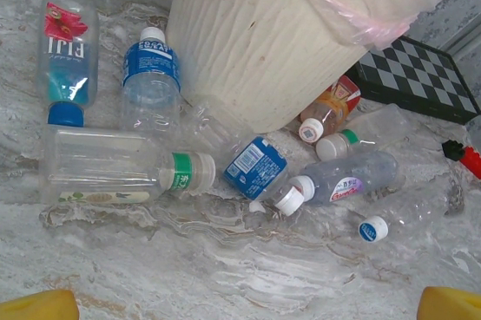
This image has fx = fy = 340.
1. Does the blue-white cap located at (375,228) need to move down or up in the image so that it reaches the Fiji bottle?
up
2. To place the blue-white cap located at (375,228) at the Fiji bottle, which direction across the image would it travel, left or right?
left
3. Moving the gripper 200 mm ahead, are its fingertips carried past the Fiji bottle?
no
